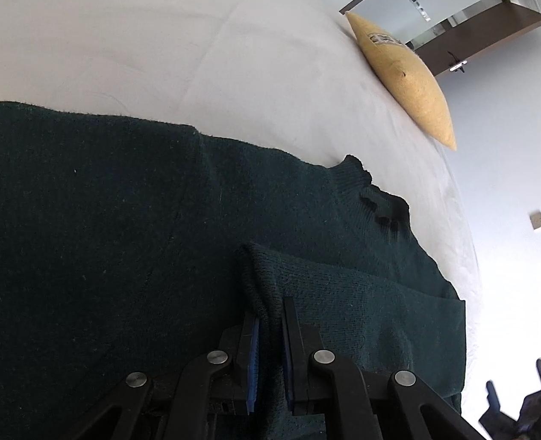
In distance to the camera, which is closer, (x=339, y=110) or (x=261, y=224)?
(x=261, y=224)

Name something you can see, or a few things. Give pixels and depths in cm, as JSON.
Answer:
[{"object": "bed", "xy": [149, 48], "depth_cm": 17.3}]

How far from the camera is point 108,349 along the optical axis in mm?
86

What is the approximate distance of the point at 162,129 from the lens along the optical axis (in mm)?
133

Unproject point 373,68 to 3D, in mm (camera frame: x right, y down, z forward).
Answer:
(301, -453, 654)

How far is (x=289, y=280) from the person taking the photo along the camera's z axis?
137mm

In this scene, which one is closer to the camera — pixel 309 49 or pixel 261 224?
pixel 261 224

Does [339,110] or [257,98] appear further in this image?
[339,110]

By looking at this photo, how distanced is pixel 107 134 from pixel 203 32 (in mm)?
192

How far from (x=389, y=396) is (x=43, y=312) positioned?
0.423ft

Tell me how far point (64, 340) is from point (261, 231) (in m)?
0.12

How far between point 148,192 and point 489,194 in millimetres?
1891

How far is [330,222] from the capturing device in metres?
0.21

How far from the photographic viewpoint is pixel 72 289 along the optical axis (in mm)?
85

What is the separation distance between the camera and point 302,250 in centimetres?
17.7

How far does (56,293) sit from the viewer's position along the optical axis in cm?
8.0

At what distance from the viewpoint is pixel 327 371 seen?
67 millimetres

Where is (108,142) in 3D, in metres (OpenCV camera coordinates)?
(-0.081, -0.041, 0.113)
